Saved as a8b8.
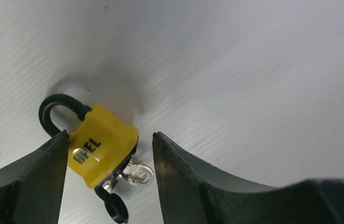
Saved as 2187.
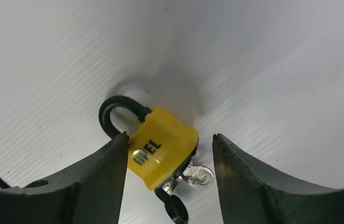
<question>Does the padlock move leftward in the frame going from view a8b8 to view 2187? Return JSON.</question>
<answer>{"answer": "no"}</answer>
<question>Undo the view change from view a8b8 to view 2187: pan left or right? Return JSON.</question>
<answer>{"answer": "right"}</answer>
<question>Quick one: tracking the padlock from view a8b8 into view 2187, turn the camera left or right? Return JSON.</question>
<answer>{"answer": "right"}</answer>
